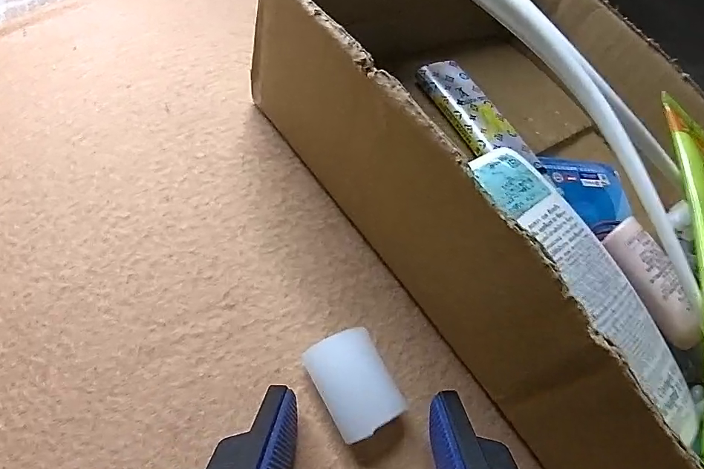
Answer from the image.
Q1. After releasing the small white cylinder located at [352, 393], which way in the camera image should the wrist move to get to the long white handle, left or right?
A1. right

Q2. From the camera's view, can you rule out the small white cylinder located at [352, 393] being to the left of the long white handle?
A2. no

